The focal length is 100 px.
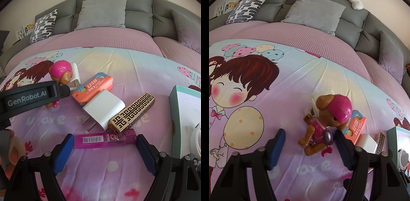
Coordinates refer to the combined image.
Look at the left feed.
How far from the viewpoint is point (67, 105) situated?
0.509 feet

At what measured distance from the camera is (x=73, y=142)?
0.340 ft

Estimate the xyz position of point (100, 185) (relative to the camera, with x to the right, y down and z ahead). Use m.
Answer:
(-0.001, 0.098, 0.078)

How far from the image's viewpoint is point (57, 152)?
69 millimetres

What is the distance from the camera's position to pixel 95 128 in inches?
4.92

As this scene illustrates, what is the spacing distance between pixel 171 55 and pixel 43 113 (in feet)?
1.638

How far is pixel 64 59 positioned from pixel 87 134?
238 millimetres

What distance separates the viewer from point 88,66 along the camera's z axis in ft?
0.699

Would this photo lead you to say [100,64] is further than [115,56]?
No

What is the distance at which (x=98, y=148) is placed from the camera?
0.356 feet

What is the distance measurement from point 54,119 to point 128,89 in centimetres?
13.4

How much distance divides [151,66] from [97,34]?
378mm

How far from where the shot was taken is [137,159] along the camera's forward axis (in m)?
0.092

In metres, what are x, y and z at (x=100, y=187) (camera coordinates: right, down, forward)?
(-0.002, 0.101, 0.076)

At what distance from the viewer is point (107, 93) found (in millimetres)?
128

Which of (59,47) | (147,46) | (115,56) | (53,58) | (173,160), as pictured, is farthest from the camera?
(59,47)

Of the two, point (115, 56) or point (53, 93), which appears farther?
point (115, 56)
